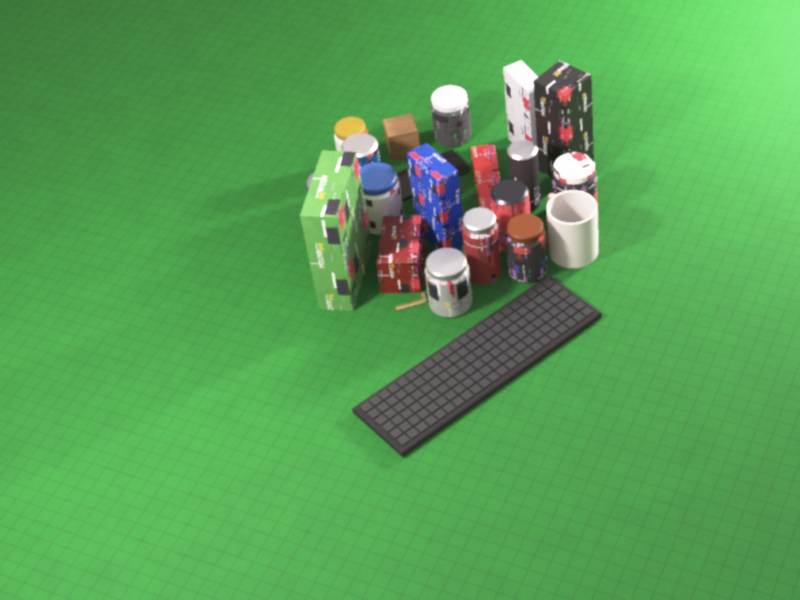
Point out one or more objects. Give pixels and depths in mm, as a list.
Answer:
- box (336,230): 2658 mm

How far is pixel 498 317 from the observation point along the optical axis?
107.20 inches

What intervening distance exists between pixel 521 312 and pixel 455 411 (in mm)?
237

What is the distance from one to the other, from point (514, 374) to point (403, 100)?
2.544 ft

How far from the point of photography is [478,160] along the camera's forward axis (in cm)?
297.9

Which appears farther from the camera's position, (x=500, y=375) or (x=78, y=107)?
(x=78, y=107)

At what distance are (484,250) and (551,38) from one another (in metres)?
0.72

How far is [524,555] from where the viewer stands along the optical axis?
239.9cm

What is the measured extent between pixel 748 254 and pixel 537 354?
1.414 ft

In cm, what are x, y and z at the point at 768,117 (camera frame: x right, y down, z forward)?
(69.2, -34.3, 303.5)

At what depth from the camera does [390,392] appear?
8.644 feet

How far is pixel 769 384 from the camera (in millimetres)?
2580

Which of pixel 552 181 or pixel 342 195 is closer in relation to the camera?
pixel 342 195

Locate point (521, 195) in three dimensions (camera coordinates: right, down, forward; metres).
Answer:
(0.208, -0.179, 2.774)

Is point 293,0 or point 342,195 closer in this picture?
point 342,195

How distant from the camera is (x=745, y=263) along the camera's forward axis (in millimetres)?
2774

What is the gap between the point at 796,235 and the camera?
280.8 centimetres

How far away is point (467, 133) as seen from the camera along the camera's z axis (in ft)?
10.04
